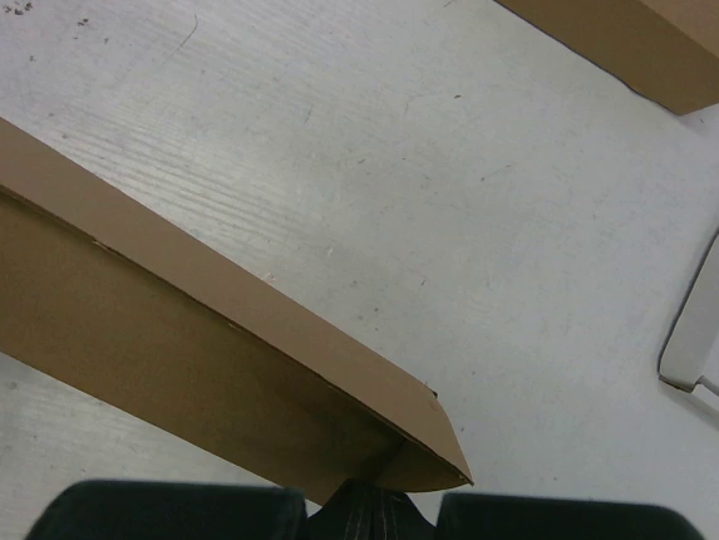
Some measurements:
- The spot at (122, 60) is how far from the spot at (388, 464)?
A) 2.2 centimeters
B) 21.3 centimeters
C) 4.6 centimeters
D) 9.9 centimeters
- B) 21.3 centimeters
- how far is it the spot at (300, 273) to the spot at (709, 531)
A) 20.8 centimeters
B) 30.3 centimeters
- B) 30.3 centimeters
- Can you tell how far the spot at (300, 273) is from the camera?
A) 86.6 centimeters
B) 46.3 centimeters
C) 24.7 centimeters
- C) 24.7 centimeters
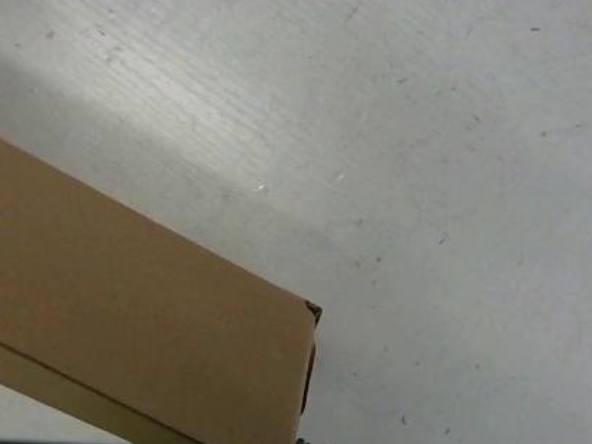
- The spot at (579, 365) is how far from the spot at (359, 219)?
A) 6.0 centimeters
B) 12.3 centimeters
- B) 12.3 centimeters
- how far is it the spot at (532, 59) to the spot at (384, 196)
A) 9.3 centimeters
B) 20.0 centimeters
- A) 9.3 centimeters
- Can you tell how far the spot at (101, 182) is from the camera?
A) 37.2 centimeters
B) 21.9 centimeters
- B) 21.9 centimeters
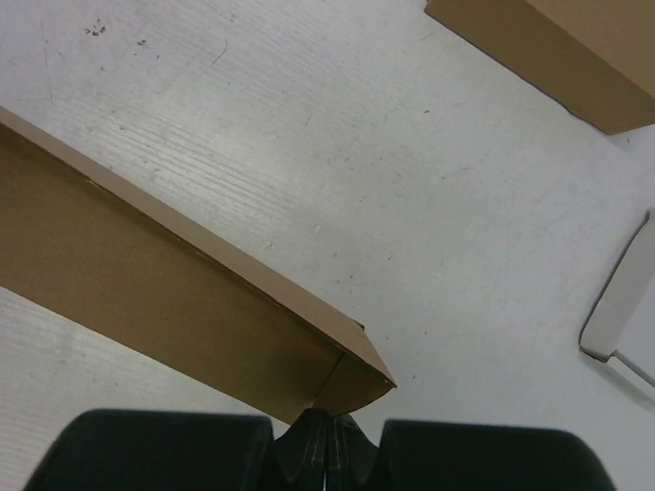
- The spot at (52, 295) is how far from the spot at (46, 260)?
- 1.4 centimeters
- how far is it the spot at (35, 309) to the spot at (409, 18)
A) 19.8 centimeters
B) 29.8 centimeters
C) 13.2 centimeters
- B) 29.8 centimeters
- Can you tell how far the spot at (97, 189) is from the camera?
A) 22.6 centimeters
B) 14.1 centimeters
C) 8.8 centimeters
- B) 14.1 centimeters
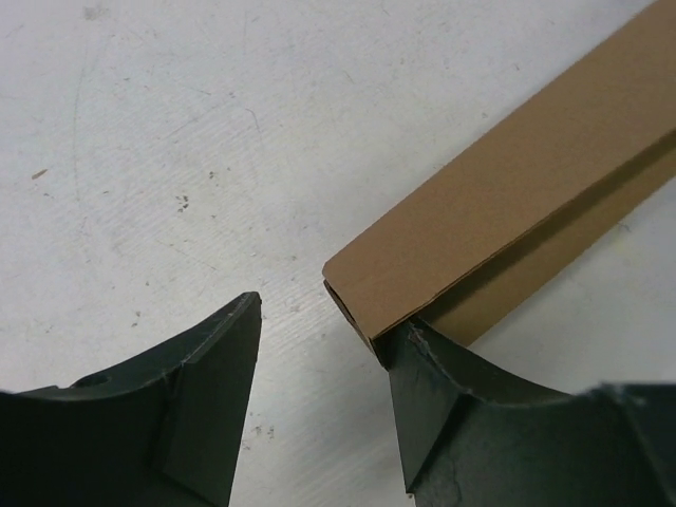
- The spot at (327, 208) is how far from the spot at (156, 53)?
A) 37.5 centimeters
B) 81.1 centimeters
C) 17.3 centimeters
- C) 17.3 centimeters
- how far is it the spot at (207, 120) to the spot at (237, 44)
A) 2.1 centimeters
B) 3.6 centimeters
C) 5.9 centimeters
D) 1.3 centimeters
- C) 5.9 centimeters
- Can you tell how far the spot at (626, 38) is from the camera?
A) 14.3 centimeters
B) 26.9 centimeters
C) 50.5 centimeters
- A) 14.3 centimeters
